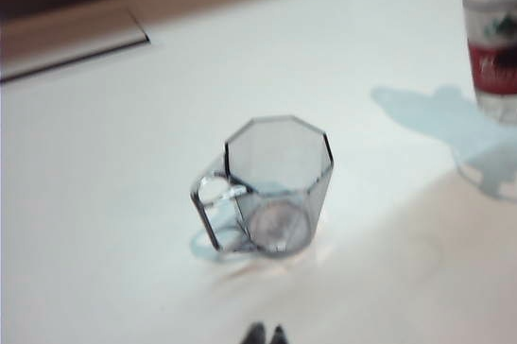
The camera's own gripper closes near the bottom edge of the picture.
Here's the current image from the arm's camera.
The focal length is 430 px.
How far ahead of the fingertips, along the approach axis, is the mug seen at (277, 184)?
About 27 centimeters
The gripper must shift which way to line up with the bottle seen at (508, 38), left or right?
Right
How far is the bottle seen at (508, 38) in front of your fingers, counting only the gripper's forward direction?
About 28 centimeters
